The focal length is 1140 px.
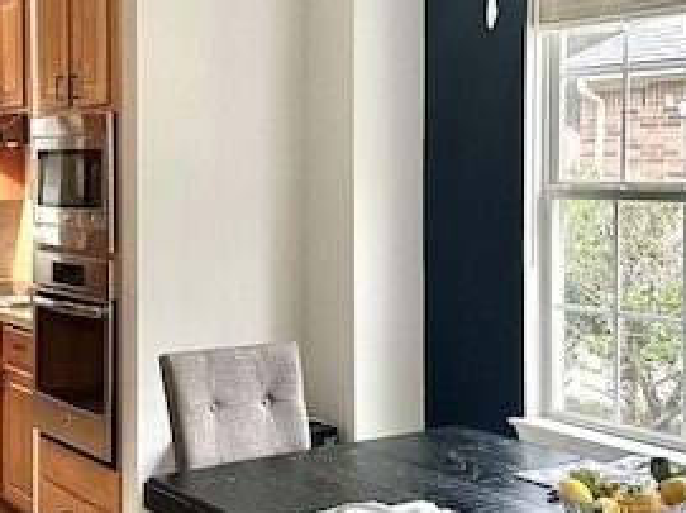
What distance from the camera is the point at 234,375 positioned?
10.1 ft

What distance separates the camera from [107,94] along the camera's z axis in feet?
12.0

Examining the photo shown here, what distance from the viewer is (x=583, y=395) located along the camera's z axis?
3628 millimetres

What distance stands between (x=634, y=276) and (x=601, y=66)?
64cm

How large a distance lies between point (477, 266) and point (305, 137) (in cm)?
74

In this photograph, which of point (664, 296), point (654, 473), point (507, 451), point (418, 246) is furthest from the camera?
point (418, 246)

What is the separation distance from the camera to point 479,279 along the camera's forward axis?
12.6 feet

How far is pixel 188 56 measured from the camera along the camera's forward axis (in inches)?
144

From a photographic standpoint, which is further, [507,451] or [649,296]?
[649,296]

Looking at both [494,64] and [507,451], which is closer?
[507,451]

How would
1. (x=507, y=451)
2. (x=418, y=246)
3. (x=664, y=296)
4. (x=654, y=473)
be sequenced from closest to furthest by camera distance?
(x=654, y=473) < (x=507, y=451) < (x=664, y=296) < (x=418, y=246)

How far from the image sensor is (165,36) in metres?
3.59

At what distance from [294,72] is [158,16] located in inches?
22.5

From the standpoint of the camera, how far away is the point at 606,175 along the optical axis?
353 centimetres

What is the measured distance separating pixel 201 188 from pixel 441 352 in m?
1.01

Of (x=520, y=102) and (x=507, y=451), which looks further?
(x=520, y=102)

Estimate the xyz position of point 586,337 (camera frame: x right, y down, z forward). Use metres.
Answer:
(0.75, 0.25, 3.62)

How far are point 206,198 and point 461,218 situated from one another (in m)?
0.86

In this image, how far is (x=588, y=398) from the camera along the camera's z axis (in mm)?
3611

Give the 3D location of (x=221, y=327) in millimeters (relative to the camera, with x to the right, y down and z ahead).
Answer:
(-410, 236, 3805)

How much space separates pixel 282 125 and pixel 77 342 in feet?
3.38

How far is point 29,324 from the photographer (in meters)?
4.34

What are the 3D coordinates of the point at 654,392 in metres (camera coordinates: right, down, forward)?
(0.91, 0.40, 3.44)
